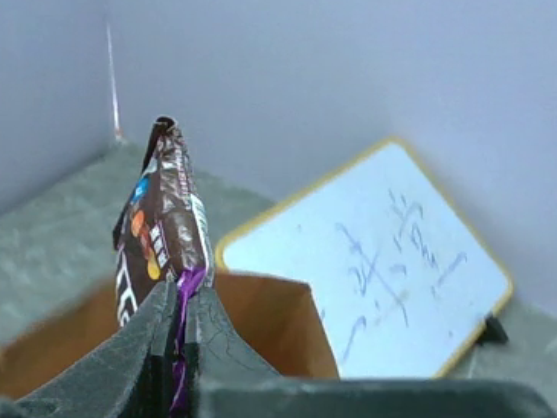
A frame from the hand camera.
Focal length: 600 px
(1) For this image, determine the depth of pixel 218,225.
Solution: 74.9 centimetres
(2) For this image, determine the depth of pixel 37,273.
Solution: 64.2 centimetres
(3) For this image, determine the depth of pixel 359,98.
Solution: 68.6 centimetres
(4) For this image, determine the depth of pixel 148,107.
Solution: 85.7 centimetres
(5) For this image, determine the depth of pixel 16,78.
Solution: 70.6 centimetres
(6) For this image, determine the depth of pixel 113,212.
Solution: 74.8 centimetres
